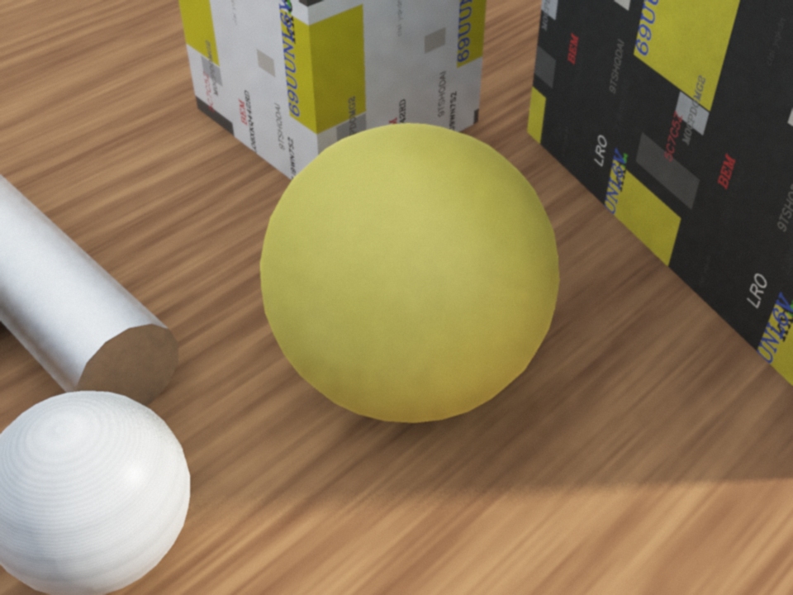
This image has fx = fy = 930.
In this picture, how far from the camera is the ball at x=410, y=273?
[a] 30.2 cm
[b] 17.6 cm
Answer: [b] 17.6 cm
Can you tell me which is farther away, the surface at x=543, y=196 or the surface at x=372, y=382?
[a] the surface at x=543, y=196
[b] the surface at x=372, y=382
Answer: [a] the surface at x=543, y=196
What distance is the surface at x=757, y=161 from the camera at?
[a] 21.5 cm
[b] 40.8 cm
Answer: [a] 21.5 cm
